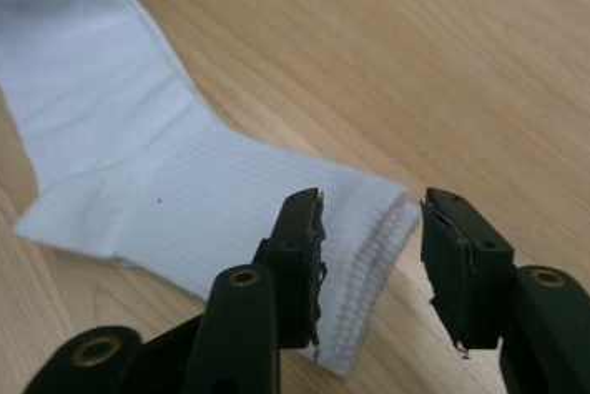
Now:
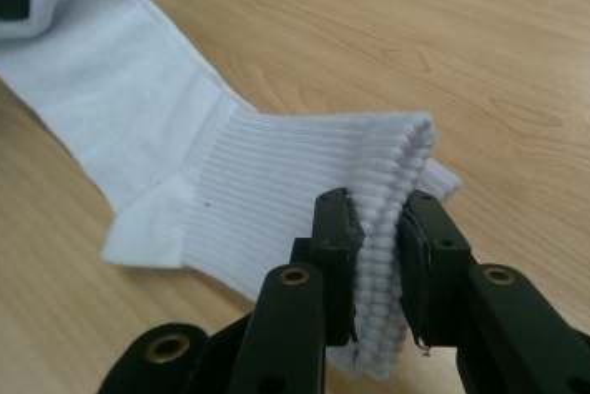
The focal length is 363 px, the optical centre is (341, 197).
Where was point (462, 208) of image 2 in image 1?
[588, 106]
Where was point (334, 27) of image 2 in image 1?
out of view
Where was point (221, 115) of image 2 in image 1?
moved
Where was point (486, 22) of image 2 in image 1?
out of view
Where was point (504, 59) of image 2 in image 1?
out of view
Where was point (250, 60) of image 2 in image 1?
out of view
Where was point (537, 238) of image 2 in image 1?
out of view
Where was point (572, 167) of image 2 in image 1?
out of view
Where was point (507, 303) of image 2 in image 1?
on the gripper
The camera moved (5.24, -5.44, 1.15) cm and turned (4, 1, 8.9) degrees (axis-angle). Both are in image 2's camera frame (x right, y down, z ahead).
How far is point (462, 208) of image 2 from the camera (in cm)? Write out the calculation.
Match in image 1: (588, 106)
Lens distortion: small
With the camera's turn undone = (588, 106) rotated by (-4, -1, -8.9) degrees = (560, 98)
Disparity in y = 98 - 208 = -110 px
Pixels from centre = 98 - 197 = -99 px
Depth = (focal length × move down - pixels from centre × move ahead) / disparity = (363 × (-5.44) - (-99) × 1.15) / (-110) = (-1974.72 - (-113.85)) / (-110) = -1860.87 / (-110) = 16.9 cm
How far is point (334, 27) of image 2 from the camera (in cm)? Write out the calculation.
Match in image 1: out of view, so can't triangulate
Depth ≈ 23.3 cm
